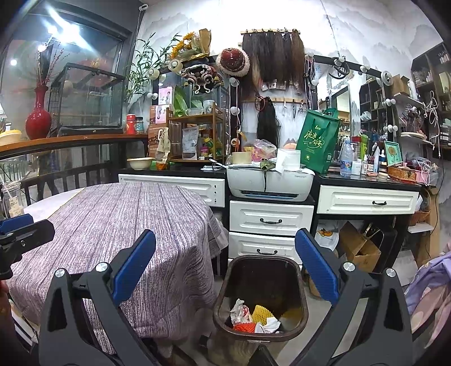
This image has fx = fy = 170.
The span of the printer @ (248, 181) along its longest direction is 16 inches.
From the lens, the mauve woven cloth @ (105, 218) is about 15 inches away.
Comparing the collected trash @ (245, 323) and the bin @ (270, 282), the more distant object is the bin.
